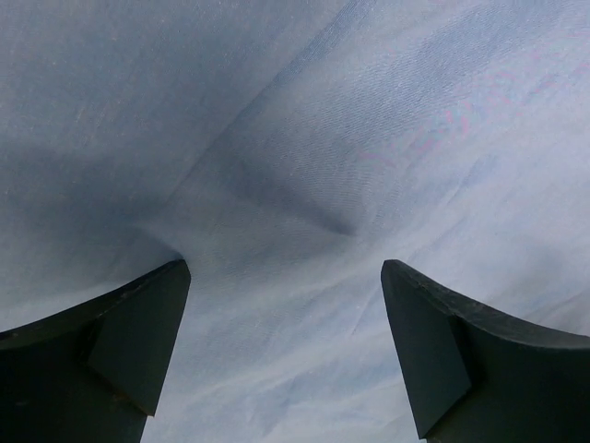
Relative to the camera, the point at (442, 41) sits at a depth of 13.2 cm.
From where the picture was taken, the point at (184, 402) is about 19.7 cm away.
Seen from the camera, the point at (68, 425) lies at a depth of 7.5 cm.
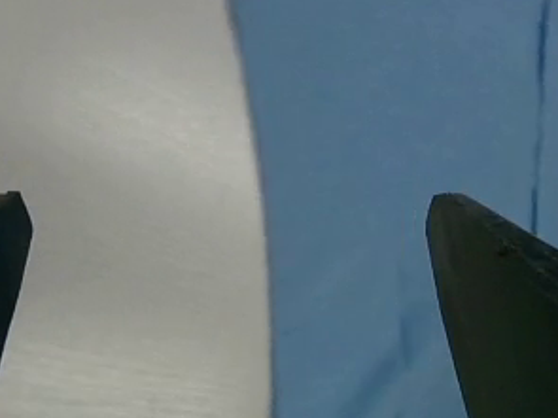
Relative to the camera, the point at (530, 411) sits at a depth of 10.2 cm.
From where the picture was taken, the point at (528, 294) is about 10.0 cm away.
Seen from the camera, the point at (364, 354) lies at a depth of 47.6 cm.
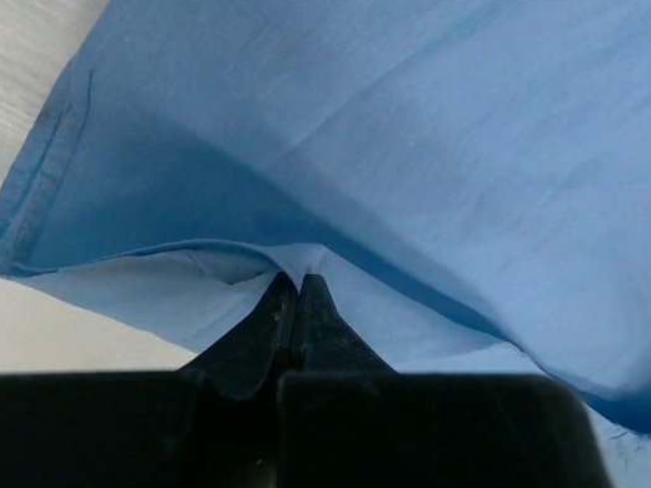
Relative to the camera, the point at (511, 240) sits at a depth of 23.2 cm.
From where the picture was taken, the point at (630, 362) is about 33.3 cm away.
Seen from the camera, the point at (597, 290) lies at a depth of 27.8 cm.
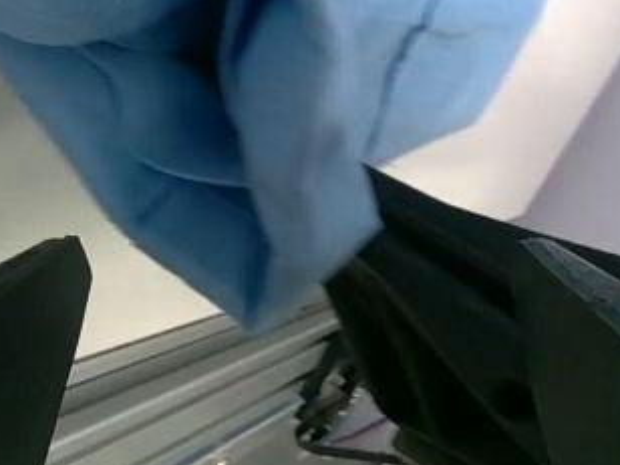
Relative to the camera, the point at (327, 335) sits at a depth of 46.9 cm.
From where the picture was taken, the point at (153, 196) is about 15.6 cm away.
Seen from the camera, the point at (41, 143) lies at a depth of 18.2 cm.
